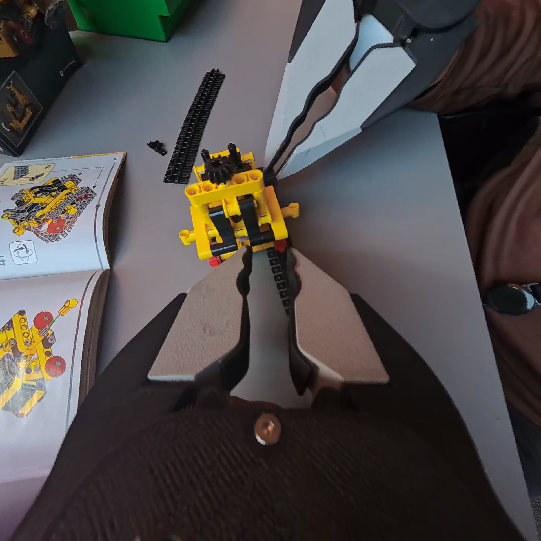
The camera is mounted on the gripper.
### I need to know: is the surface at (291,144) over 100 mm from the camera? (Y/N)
Y

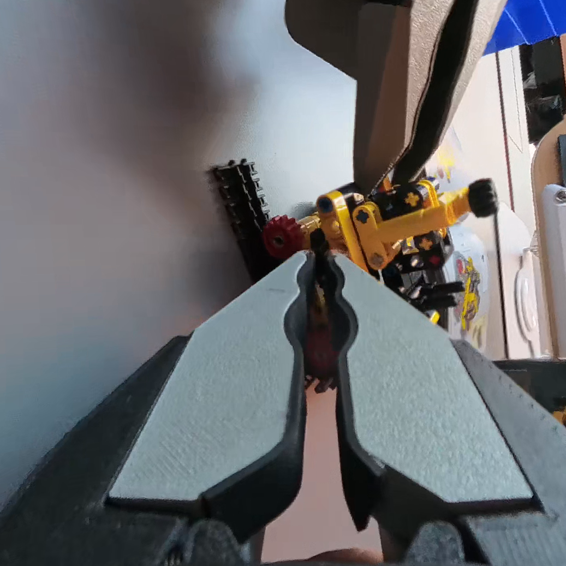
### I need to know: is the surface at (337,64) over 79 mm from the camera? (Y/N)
Y

